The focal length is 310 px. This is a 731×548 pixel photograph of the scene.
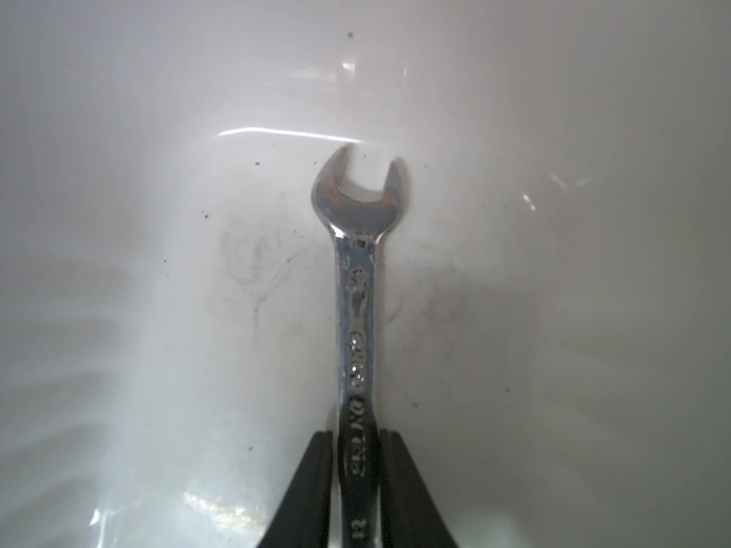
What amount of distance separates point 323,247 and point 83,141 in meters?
0.083

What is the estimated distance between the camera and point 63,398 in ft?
0.298

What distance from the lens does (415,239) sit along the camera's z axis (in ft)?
0.325

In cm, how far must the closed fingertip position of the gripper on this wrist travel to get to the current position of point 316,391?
1.9

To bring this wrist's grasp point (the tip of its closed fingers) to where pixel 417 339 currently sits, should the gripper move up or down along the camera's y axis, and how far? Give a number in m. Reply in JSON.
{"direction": "up", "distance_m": 0.031}

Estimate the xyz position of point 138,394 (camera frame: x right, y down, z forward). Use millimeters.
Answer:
(-72, 36, 93)

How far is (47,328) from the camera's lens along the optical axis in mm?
91

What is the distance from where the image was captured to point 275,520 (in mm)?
61

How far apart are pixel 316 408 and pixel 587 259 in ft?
0.314

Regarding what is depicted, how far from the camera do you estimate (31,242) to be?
0.090 meters

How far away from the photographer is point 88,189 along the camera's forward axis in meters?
0.093

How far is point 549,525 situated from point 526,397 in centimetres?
3.8

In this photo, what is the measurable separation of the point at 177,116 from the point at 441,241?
0.307 feet

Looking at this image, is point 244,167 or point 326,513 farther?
point 244,167

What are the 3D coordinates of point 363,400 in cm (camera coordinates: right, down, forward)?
(-0.1, 3.6, 9.3)

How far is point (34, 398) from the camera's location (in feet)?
0.294

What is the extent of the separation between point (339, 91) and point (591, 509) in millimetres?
147

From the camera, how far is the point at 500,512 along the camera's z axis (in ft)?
0.320

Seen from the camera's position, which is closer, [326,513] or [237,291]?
[326,513]

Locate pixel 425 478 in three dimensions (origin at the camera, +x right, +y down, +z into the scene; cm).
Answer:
(1.8, 5.8, 9.5)

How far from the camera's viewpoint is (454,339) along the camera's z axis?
99 mm

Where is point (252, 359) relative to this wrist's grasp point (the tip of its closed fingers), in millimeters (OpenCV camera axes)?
(-32, -25, 1)

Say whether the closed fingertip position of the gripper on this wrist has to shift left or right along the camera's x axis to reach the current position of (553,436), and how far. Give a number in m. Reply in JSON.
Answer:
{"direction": "right", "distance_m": 0.063}

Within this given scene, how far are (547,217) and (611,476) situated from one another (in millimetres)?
78

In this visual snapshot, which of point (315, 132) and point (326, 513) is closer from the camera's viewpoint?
point (326, 513)
